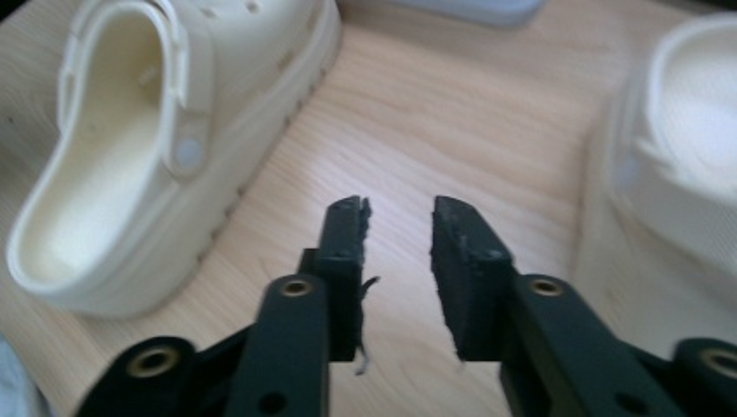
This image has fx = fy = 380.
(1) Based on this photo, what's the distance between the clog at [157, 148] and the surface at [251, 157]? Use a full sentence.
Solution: The straight-line distance between the clog at [157, 148] and the surface at [251, 157] is 6.0 cm.
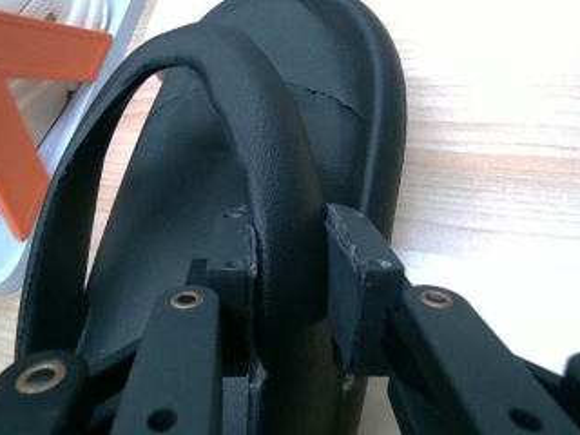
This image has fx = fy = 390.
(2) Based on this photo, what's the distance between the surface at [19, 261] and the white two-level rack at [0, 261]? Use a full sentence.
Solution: The straight-line distance between the surface at [19, 261] and the white two-level rack at [0, 261] is 1.5 cm.
